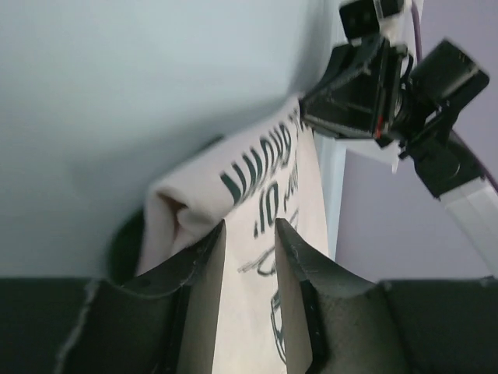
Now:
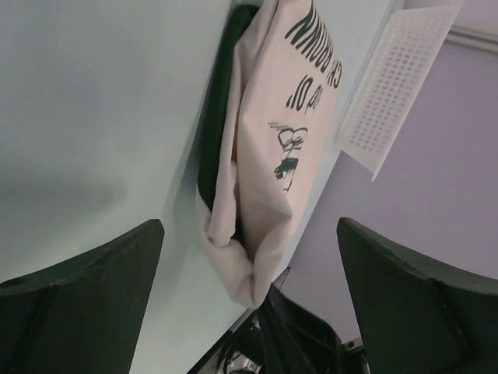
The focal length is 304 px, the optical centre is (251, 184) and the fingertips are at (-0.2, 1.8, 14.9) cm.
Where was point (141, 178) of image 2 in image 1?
out of view
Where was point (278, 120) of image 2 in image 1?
[248, 259]
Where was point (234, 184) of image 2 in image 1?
out of view
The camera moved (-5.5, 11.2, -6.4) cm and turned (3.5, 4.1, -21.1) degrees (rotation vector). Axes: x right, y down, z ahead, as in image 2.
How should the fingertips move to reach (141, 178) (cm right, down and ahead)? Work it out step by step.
Same point in image 1: out of view, so can't triangulate
Depth by eye ≈ 16.0 cm
Right of the camera = (x − centre x) × depth / focal length = (141 − 251) × 16.0 / 304 = -5.8 cm
Down from the camera = (y − centre y) × depth / focal length = (178 − 184) × 16.0 / 304 = -0.3 cm
From the fingertips = (right, down, depth) − fingertips = (-5.8, -0.3, 16.0) − (-0.2, 1.8, 14.9) = (-5.6, -2.1, 1.1) cm
If I closed now, would that point be between the fingertips? no
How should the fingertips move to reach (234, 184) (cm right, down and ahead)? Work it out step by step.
Same point in image 1: out of view, so can't triangulate
Depth by eye ≈ 20.6 cm
Right of the camera = (x − centre x) × depth / focal length = (234 − 251) × 20.6 / 304 = -1.2 cm
Down from the camera = (y − centre y) × depth / focal length = (184 − 184) × 20.6 / 304 = 0.0 cm
From the fingertips = (right, down, depth) − fingertips = (-1.2, 0.0, 20.6) − (-0.2, 1.8, 14.9) = (-1.0, -1.8, 5.7) cm
If I closed now, would that point be between the fingertips? no
